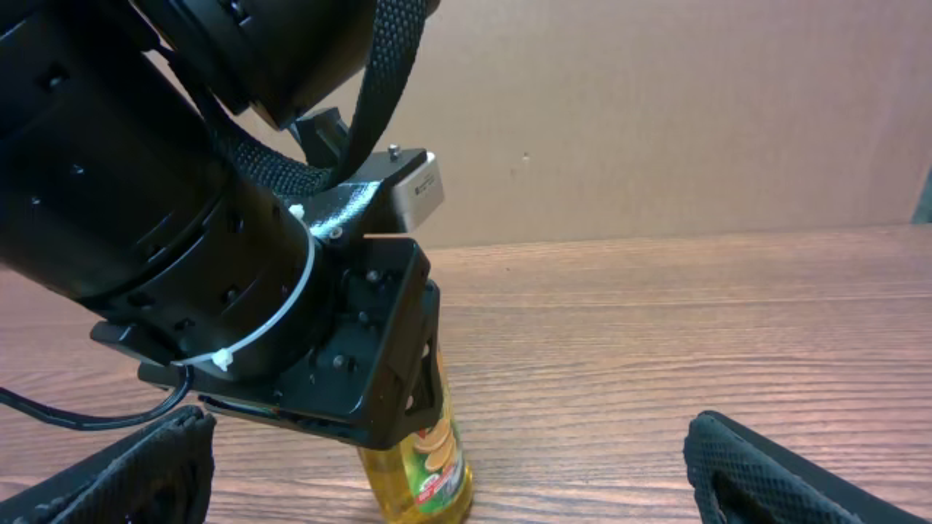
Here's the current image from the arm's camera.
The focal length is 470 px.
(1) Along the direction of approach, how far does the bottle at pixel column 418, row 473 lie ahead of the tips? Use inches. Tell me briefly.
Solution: Roughly 4.0 in.
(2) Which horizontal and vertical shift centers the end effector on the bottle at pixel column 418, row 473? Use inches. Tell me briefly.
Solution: Jog 0.9 in left and 5.1 in down.
